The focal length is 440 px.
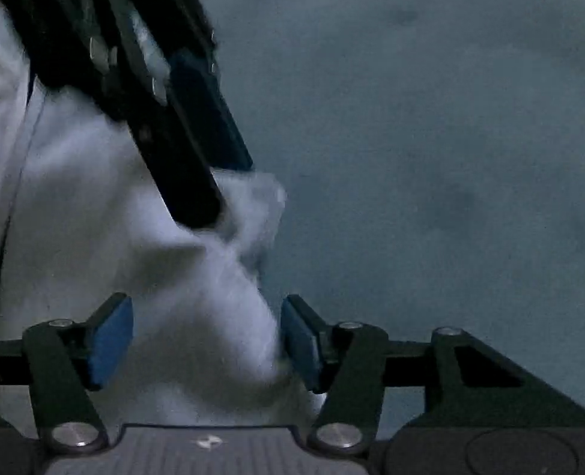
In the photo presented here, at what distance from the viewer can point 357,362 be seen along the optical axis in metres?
0.083

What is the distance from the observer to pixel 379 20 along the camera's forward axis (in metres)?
0.209

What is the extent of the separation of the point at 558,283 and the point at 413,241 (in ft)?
0.196

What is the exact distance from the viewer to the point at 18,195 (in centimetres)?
26.2

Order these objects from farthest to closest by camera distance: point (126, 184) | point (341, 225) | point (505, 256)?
point (126, 184) → point (341, 225) → point (505, 256)

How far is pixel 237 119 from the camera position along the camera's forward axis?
0.221 meters

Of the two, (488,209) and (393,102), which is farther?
(393,102)

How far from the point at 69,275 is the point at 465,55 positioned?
231 millimetres

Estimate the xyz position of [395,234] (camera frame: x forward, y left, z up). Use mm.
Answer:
(172, -40, 1)

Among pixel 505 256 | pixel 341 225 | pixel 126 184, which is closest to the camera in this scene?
pixel 505 256

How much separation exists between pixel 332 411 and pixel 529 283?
11.3 centimetres

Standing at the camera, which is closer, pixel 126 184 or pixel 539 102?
pixel 539 102

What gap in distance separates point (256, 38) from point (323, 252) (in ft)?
0.446

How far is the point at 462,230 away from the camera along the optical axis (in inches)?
6.40

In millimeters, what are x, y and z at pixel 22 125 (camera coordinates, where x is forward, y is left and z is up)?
(280, 198, 82)

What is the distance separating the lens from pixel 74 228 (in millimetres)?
231

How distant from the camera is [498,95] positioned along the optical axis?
17.2 cm

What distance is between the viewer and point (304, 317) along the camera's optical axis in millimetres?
121

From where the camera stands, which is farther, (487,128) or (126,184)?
(126,184)

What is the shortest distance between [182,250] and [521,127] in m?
0.155

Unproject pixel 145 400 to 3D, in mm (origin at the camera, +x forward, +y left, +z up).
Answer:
(180, 62, -73)

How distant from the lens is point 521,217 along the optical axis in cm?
15.4

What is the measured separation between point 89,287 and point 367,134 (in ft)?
0.514
